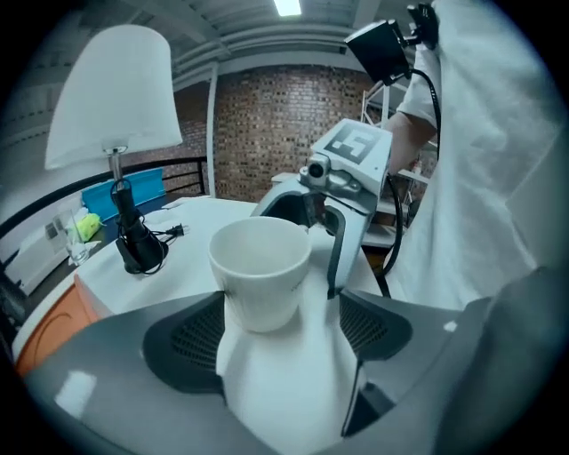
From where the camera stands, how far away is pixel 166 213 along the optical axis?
1.058ft

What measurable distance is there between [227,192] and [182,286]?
2.281 metres

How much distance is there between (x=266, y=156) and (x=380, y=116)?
1.704 meters

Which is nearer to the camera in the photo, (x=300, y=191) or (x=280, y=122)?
(x=300, y=191)

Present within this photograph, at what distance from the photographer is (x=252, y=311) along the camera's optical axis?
9.3cm

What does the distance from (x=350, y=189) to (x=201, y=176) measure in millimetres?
2499

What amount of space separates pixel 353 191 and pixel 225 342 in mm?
207

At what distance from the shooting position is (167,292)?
0.143 meters

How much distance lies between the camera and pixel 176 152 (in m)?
2.009

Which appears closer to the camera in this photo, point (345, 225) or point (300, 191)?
point (345, 225)

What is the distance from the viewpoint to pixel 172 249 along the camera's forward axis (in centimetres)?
22.5

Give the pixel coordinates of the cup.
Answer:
[260, 272]

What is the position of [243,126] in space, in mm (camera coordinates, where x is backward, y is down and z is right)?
(-1680, -1457, -603)

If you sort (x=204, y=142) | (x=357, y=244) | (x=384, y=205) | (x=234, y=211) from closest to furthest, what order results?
(x=357, y=244) → (x=234, y=211) → (x=384, y=205) → (x=204, y=142)

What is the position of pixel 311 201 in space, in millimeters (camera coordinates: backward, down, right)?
(-168, -30, 35)

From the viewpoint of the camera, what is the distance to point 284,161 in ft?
5.917

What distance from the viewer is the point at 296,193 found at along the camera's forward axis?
0.161m

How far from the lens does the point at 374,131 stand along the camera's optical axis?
0.112m
